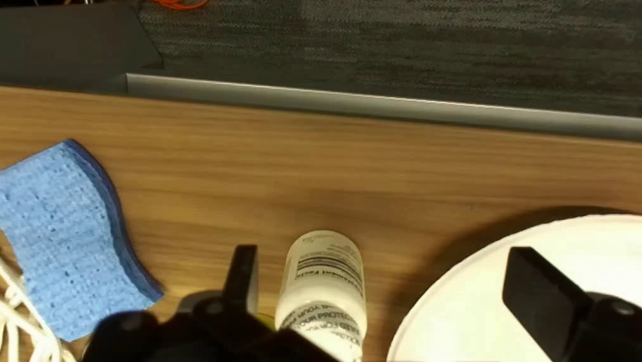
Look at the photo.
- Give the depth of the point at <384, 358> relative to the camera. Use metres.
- roughly 0.310 metres
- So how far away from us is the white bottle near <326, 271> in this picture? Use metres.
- roughly 0.225 metres
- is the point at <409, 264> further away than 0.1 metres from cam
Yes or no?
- yes
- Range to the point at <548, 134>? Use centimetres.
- roughly 25.3 centimetres
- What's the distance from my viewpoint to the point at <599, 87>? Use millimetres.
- roughly 1292 millimetres
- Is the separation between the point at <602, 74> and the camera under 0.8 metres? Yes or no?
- no
